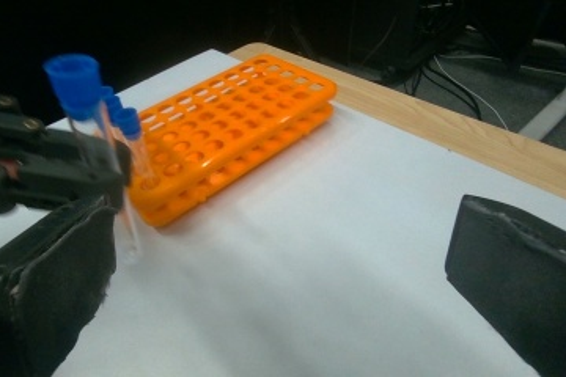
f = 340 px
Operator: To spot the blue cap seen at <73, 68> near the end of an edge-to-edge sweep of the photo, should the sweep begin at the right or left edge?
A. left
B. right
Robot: B
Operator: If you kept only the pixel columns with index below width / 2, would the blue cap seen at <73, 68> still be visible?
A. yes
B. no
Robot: A
